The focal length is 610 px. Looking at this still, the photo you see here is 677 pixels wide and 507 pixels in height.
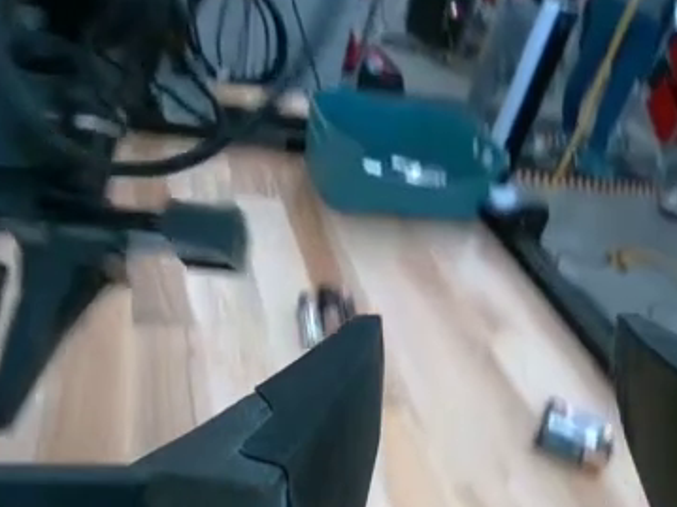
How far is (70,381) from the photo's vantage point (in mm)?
372

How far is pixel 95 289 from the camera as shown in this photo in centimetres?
28.0

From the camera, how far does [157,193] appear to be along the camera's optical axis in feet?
1.842

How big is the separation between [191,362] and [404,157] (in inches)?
16.16

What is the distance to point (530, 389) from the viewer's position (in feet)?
1.483

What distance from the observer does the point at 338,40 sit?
2.393 m

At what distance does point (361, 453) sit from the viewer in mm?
92

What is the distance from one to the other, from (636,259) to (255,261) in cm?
263.3

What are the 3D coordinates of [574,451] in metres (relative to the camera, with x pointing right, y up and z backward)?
(0.160, -0.135, -0.396)

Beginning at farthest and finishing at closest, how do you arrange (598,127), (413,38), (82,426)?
(413,38)
(598,127)
(82,426)

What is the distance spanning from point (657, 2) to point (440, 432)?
354.3cm

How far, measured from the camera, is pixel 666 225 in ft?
10.370

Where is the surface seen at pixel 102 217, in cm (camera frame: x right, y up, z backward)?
(-9.2, 1.4, -25.8)

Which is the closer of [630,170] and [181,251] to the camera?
[181,251]

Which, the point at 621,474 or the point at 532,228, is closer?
the point at 621,474

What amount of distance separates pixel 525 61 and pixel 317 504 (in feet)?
8.996

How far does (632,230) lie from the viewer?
2.965m

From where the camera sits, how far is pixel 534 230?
0.664 metres

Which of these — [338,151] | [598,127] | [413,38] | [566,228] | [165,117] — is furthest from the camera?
[413,38]

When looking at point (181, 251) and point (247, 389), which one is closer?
point (181, 251)

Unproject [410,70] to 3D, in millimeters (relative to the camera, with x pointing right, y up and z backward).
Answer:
(504, 1271, -4178)

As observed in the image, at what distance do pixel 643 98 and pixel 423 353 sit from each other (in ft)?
13.528

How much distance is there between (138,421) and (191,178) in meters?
0.290
